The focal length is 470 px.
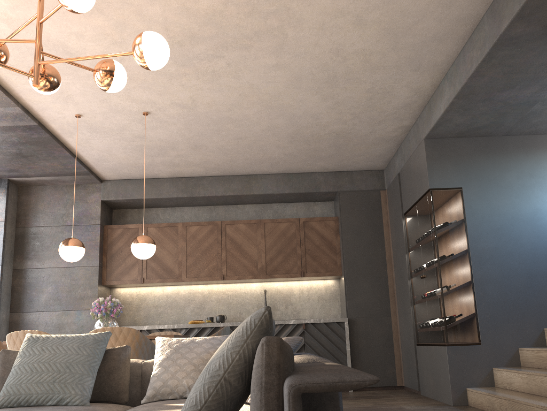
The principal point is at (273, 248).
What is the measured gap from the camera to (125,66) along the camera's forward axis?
407 cm

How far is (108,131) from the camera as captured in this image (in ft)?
17.4

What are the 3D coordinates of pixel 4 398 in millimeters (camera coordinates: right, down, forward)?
(-1440, 800, 2526)

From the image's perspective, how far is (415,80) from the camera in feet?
14.7

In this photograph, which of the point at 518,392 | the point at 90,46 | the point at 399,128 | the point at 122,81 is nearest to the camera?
the point at 122,81

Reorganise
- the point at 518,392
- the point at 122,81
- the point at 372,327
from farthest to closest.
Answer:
1. the point at 372,327
2. the point at 518,392
3. the point at 122,81

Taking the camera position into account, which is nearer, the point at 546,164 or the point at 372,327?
the point at 546,164

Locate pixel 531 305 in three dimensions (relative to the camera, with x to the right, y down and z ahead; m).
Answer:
(2.59, 0.57, 4.74)

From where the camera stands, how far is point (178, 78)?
4301 millimetres

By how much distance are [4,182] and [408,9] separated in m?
5.60

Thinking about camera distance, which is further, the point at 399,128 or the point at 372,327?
the point at 372,327

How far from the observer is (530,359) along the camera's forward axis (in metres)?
4.46

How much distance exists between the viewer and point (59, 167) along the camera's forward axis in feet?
20.2

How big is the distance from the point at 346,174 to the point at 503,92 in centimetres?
283

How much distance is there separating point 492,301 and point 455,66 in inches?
90.2

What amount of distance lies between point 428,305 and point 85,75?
4124 mm

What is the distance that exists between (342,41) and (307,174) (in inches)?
119

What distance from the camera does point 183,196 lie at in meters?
6.75

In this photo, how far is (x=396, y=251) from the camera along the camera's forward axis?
20.7 feet

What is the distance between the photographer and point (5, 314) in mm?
6333

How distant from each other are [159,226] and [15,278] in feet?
6.85

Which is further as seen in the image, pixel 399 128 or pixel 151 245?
pixel 399 128

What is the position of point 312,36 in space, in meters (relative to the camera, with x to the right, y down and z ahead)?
(0.31, -1.70, 3.78)
